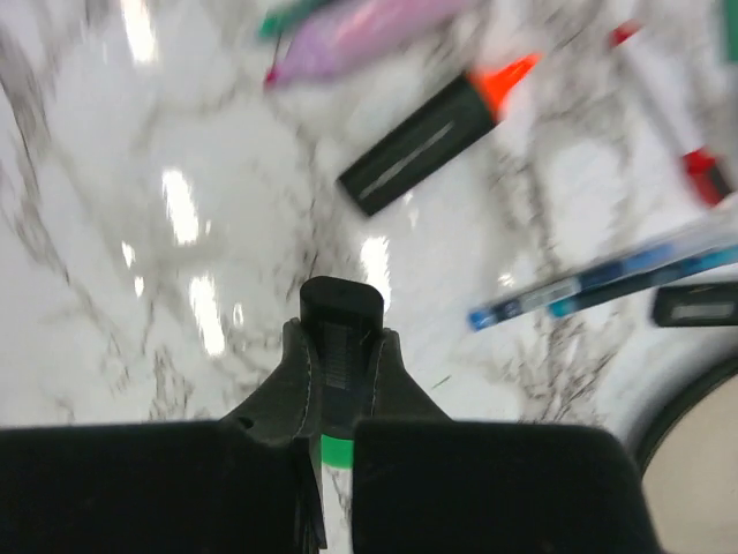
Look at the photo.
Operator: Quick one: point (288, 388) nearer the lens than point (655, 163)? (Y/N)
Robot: Y
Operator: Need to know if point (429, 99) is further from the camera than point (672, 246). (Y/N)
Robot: N
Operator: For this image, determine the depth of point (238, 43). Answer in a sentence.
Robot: I'd say 18.2 centimetres.
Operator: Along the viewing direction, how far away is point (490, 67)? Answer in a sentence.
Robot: It's about 19.9 centimetres away.
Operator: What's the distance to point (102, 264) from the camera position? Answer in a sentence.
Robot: It's 20.5 centimetres away.
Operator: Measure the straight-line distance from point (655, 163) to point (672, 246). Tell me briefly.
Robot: Around 4.7 centimetres.
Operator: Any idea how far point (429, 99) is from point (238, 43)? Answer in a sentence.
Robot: I'd say 8.2 centimetres.
